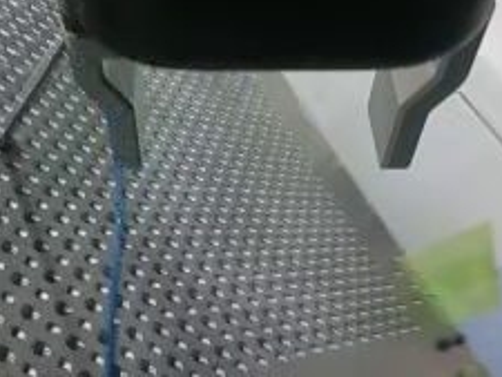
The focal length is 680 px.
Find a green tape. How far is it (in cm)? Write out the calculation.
Pixel: (451, 268)
Edges: (445, 239), (475, 315)
Size in the image = sqrt((475 - 445)^2 + (315 - 239)^2) = 82 px
True size ≈ 7.5 cm
Distance = focal length * true size / size in the image = 680 * 7.5 / 82 = 62.2 cm
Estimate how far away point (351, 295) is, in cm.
55.9
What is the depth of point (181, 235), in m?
0.48
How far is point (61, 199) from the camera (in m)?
0.43
